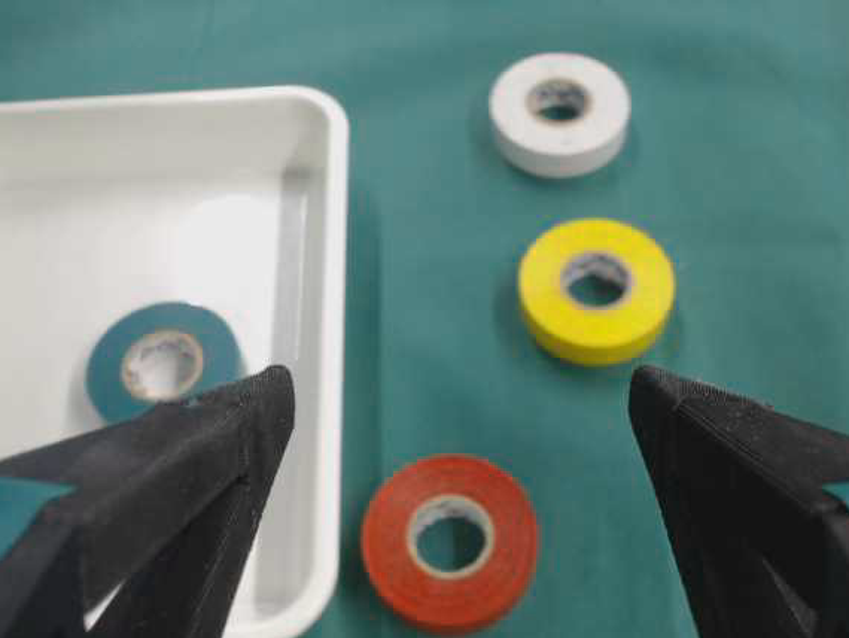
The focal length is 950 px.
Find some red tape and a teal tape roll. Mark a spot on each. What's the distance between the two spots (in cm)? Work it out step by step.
Red tape: at (459, 602), depth: about 38.6 cm
Teal tape roll: at (172, 351), depth: about 46.1 cm
Offset across the image: about 17.4 cm
Depth offset = 46.1 - 38.6 = 7.5 cm
Straight-line distance = sqrt(offset across the image^2 + depth offset^2) = sqrt(17.4^2 + 7.5^2) = 18.9 cm
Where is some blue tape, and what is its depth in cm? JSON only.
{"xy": [112, 398], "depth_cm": 43.8}
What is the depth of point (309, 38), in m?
0.585
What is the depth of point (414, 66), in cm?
57.0
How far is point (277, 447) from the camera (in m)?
0.159
